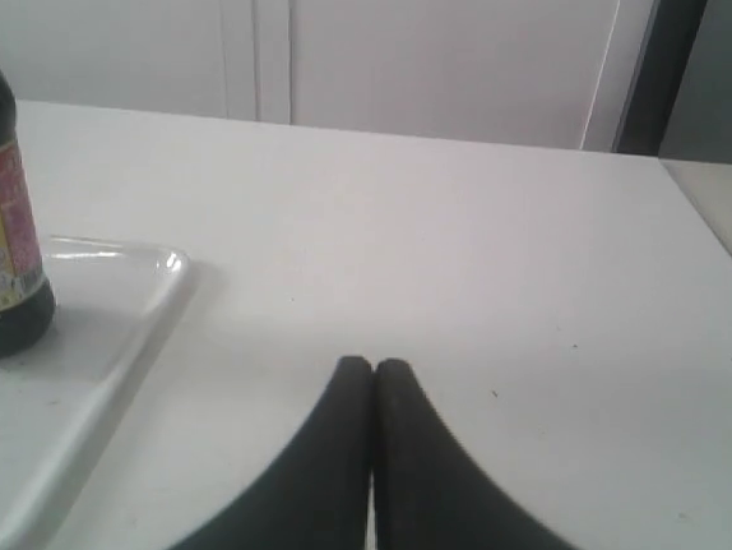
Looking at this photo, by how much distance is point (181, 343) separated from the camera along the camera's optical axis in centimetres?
40.1

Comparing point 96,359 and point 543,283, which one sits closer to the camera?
point 96,359

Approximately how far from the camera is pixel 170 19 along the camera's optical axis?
0.83m

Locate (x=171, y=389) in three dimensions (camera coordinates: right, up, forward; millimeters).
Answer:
(-111, -65, 368)

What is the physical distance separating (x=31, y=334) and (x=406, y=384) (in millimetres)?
340

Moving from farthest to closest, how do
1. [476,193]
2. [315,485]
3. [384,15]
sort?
1. [384,15]
2. [476,193]
3. [315,485]

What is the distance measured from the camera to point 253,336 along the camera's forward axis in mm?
410

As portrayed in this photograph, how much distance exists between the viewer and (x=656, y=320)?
44.8 centimetres

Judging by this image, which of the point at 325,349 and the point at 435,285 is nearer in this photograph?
the point at 325,349

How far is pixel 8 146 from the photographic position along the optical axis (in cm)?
32.6

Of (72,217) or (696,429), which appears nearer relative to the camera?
(696,429)

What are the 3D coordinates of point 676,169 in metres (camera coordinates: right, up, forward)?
(0.341, 0.116, 0.686)

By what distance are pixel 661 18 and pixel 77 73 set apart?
79.6 centimetres

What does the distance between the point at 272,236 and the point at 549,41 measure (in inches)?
19.74

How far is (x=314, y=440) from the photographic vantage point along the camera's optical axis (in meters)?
0.09

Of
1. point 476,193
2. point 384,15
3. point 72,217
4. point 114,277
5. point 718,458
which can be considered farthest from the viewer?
point 384,15

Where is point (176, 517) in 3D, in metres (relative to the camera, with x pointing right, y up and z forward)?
(-0.088, -0.112, 0.302)

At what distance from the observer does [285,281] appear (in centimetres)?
46.3

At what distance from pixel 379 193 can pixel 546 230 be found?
15.6cm

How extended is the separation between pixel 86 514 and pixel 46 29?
30.38 inches

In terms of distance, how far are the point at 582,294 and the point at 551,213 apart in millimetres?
125

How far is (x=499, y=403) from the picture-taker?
37.2 centimetres

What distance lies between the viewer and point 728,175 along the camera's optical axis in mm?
679
